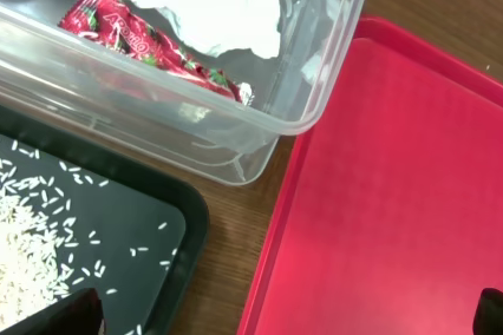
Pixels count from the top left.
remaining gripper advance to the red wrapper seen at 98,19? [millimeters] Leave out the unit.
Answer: 196
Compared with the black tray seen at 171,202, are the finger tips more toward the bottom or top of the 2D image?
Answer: bottom
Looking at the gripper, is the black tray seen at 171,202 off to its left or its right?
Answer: left
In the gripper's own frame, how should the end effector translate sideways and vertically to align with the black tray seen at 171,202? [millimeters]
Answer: left: 80 / down: 57
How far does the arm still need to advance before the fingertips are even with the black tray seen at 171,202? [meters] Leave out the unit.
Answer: 0.149
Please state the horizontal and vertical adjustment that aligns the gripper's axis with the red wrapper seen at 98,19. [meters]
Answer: left: 0.127 / up: 0.053
